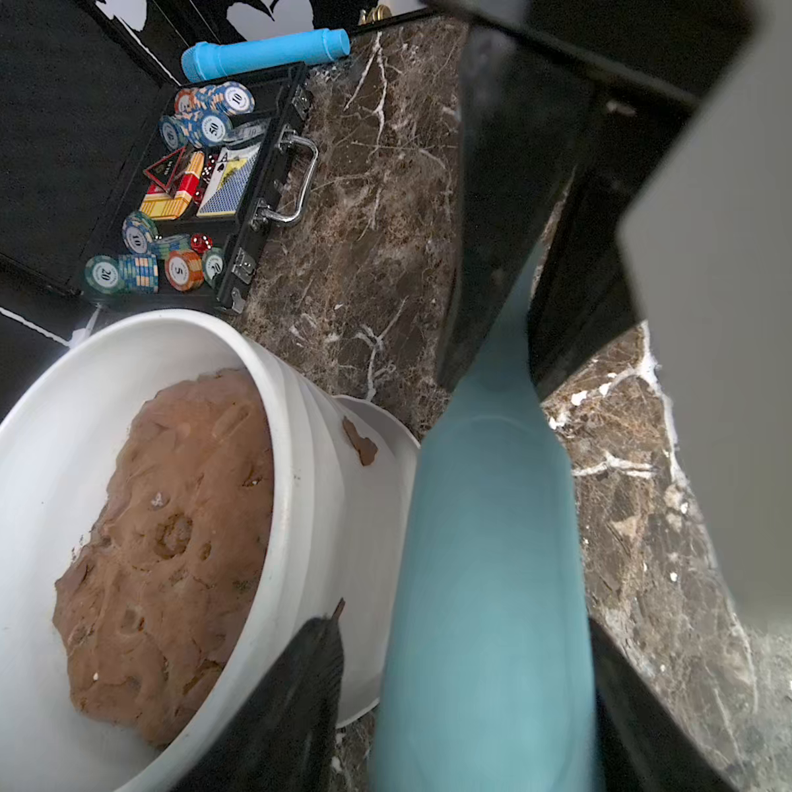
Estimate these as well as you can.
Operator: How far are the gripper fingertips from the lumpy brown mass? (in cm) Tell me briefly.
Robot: 21.0 cm away.
